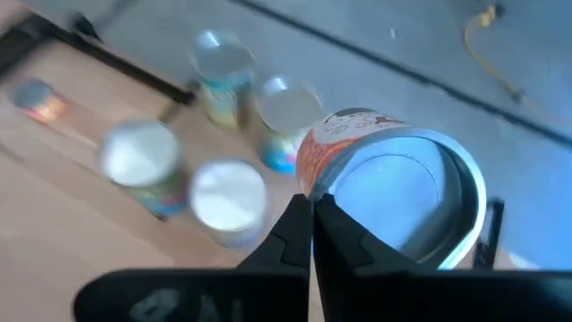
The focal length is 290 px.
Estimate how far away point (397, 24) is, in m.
1.457
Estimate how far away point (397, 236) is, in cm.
13.0
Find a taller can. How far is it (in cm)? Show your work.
Location: (221, 57)
Endpoints: (213, 31), (239, 117)
Size in the image = sqrt((239 - 213)^2 + (117 - 31)^2) = 90 px
Actual size ≈ 10.2 cm
Distance from the camera = focal length * actual size / size in the image = 290 * 10.2 / 90 = 32.9 cm
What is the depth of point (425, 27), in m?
1.461
